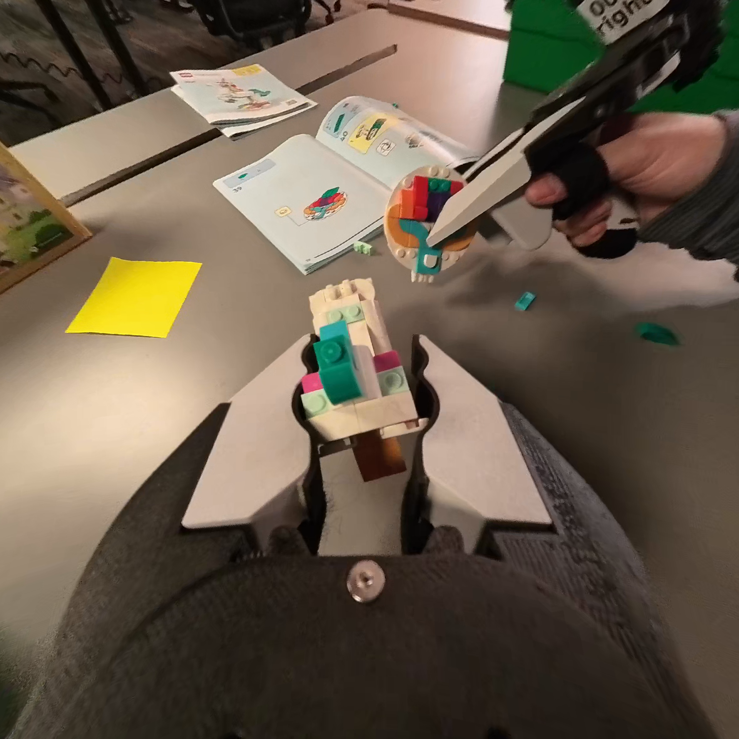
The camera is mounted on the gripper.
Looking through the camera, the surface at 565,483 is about 2.8 inches away.
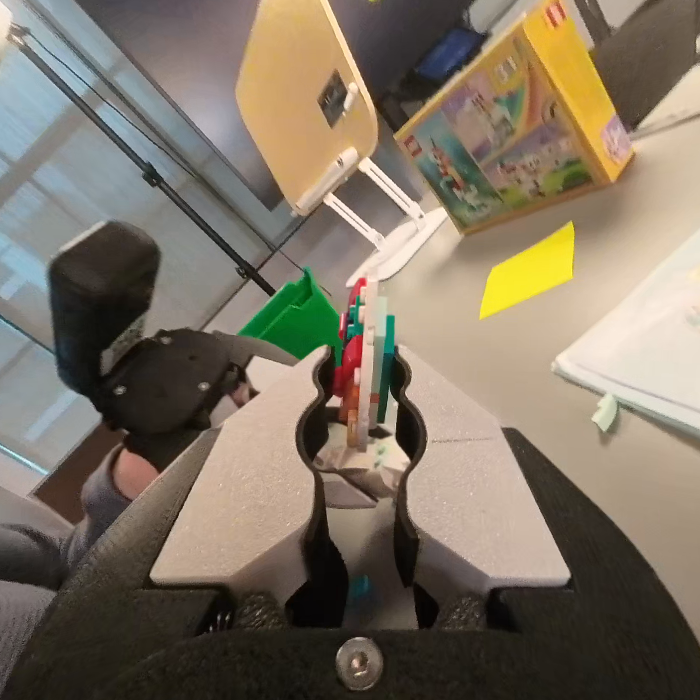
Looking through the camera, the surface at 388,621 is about 7.4 inches away.
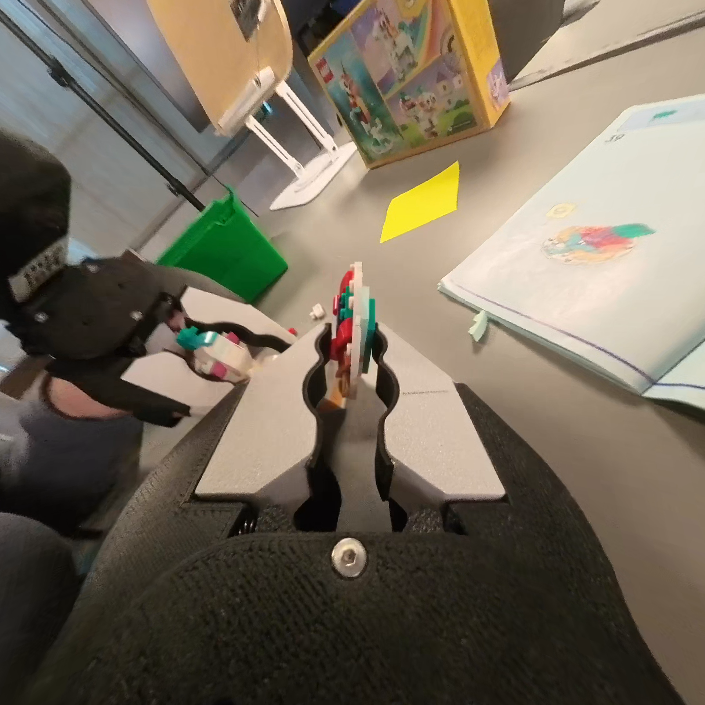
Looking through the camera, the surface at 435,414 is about 3.3 inches away.
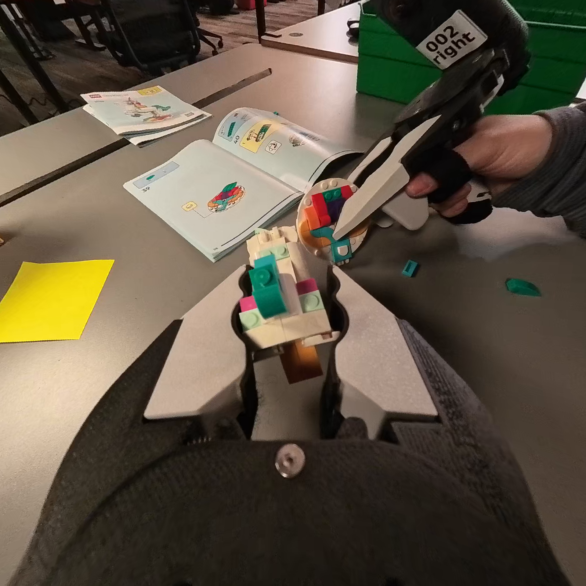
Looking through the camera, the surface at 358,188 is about 7.7 inches away.
